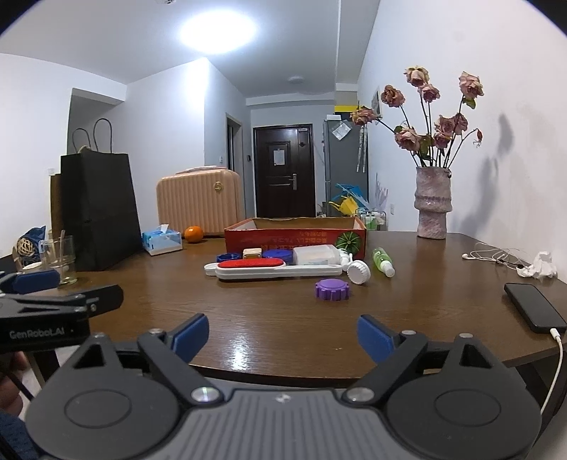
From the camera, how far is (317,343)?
11.09 inches

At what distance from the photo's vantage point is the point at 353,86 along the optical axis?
3397 millimetres

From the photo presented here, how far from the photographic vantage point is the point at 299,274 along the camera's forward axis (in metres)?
0.48

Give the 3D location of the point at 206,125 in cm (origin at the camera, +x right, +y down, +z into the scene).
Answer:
(-98.2, -162.1, 293.8)

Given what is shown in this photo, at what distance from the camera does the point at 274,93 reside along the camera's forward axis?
14.044 ft

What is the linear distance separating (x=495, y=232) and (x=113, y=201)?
1.19 meters

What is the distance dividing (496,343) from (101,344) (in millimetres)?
358

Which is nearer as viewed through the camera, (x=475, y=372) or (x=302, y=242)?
(x=475, y=372)

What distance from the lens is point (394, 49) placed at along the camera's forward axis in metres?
1.39

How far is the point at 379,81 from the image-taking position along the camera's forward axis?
2027 mm

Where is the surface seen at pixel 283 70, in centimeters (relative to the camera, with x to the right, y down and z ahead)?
(-1.3, -279.5, 330.8)

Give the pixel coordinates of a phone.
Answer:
(534, 307)

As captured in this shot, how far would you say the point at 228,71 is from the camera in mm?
3175

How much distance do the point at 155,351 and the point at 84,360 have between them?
2.9 centimetres

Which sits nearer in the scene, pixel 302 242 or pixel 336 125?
pixel 302 242

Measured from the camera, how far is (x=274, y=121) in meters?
4.79

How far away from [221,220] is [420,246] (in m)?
0.65

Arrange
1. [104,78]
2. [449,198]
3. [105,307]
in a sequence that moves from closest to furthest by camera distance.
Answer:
[105,307] → [449,198] → [104,78]
